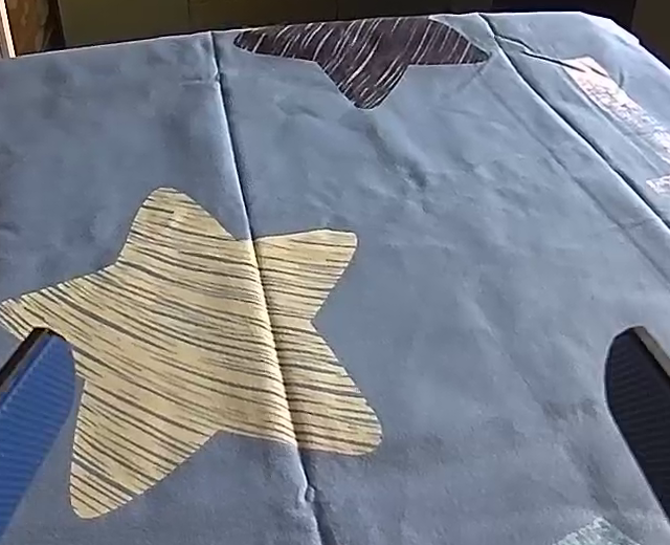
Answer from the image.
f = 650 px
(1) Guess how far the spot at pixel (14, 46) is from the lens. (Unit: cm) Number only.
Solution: 122.1
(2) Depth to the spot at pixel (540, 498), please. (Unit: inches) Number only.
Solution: 10.2
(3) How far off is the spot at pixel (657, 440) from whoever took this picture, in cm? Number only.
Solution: 9.2
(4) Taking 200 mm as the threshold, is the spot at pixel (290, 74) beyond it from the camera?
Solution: yes
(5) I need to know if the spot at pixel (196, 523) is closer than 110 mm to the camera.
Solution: no
